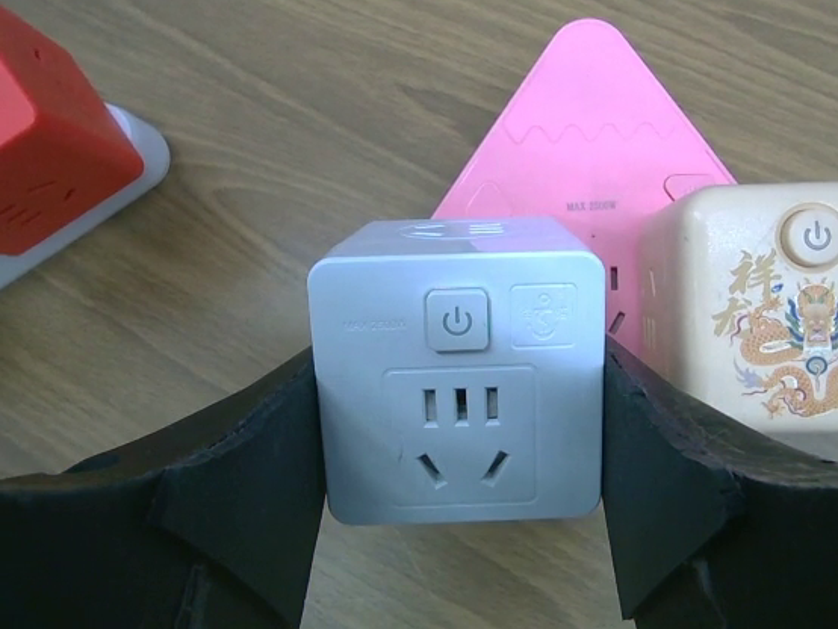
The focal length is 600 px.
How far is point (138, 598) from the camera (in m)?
0.07
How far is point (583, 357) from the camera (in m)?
0.12
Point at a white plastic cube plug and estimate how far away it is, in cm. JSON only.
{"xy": [459, 330], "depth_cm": 11.4}
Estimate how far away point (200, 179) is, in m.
0.25
